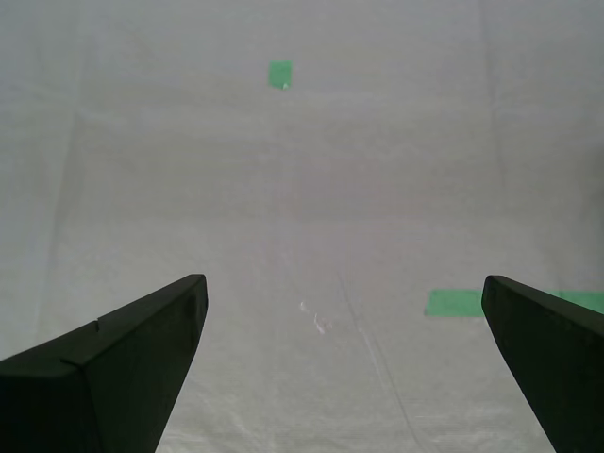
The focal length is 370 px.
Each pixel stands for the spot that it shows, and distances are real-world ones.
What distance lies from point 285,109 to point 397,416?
235 millimetres

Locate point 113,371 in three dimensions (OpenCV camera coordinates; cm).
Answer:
(-3.5, 2.5, 6.5)

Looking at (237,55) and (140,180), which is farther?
(237,55)

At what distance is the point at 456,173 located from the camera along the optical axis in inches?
10.82

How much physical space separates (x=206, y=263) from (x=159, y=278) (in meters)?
0.035

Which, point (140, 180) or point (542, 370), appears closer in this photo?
point (542, 370)

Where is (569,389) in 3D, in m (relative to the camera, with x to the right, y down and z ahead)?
(0.053, 0.032, 0.075)

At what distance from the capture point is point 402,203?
10.65 inches

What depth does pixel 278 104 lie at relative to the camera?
291 mm

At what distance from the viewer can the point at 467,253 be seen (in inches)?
10.31

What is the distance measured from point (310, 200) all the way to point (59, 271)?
0.191 meters

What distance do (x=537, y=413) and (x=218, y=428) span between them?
211 mm

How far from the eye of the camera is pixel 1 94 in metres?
0.301

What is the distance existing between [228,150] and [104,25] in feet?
0.540

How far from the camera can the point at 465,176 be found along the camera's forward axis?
0.274 metres

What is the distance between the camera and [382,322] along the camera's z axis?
0.253 metres

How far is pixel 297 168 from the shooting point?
278 millimetres

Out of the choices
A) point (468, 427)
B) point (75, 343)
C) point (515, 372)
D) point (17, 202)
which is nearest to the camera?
point (75, 343)

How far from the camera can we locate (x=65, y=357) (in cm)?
6.0

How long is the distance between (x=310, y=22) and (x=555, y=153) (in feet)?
0.724

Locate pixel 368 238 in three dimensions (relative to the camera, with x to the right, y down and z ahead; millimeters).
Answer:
(42, 5, 266)

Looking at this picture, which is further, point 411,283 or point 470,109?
point 470,109

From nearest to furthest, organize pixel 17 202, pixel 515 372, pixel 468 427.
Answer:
pixel 515 372
pixel 468 427
pixel 17 202
